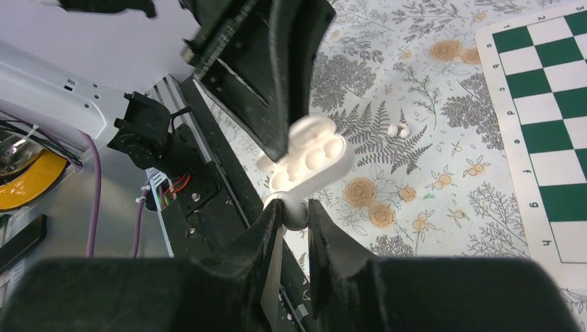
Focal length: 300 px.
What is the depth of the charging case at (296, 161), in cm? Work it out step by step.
Real size ≈ 5.9 cm
Edge pixels: (270, 176), (342, 136)
Size in pixels = √((342 - 270)² + (176 - 136)²) = 82 px
Distance from the camera = focal length × real size / size in pixels = 300 × 5.9 / 82 = 21.6 cm
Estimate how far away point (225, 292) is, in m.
0.046
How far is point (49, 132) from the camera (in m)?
0.665
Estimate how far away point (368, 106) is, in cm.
42.8
